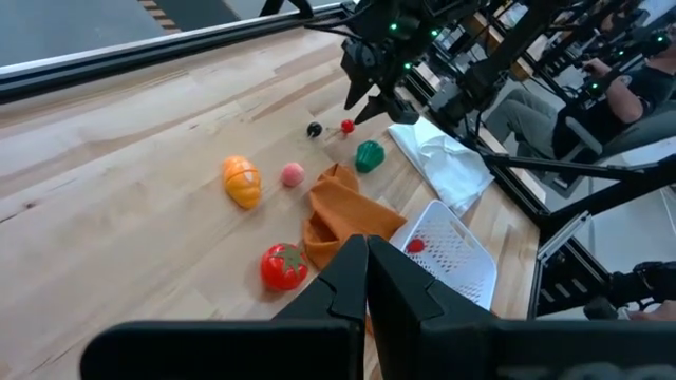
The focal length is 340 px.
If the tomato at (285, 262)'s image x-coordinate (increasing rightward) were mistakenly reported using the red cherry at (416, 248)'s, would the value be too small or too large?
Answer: too large
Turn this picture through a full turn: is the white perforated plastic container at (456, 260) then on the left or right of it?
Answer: right
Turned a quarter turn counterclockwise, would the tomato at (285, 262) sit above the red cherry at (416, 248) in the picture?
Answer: no
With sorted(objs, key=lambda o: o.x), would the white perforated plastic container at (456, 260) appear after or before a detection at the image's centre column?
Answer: after
